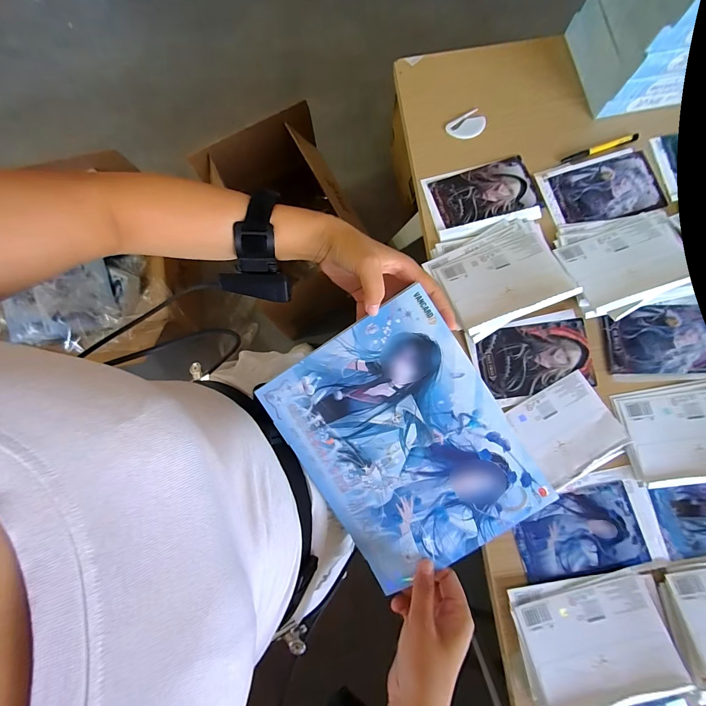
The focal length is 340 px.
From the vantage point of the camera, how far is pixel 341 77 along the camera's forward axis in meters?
1.707

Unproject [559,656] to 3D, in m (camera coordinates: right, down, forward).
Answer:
(0.266, 0.392, 0.449)

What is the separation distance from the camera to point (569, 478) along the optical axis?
19.75 inches

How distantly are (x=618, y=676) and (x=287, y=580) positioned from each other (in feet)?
1.556

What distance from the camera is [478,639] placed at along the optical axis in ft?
3.560

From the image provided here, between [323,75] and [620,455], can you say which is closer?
[620,455]

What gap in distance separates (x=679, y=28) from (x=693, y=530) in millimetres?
701

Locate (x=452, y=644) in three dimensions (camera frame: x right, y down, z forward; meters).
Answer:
(0.080, 0.234, 0.278)

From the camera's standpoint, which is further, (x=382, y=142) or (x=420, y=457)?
(x=382, y=142)

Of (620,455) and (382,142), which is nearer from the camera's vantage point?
(620,455)

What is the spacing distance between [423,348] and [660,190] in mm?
610

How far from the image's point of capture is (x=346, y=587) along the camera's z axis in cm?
49.1

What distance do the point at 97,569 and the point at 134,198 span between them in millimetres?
256

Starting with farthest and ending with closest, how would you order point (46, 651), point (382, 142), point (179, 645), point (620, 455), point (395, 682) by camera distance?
point (382, 142) > point (620, 455) > point (395, 682) > point (179, 645) > point (46, 651)

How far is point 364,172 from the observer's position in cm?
146.5

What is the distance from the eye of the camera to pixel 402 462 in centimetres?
32.1

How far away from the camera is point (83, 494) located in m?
0.146

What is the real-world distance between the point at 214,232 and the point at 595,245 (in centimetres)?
58.3

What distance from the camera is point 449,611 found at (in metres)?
0.299

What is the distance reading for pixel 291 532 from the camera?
0.288 meters

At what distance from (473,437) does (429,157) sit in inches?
20.41

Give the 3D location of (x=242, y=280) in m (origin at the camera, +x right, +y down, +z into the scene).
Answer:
(-0.110, -0.073, 0.338)

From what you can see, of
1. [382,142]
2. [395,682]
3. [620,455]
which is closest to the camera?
[395,682]
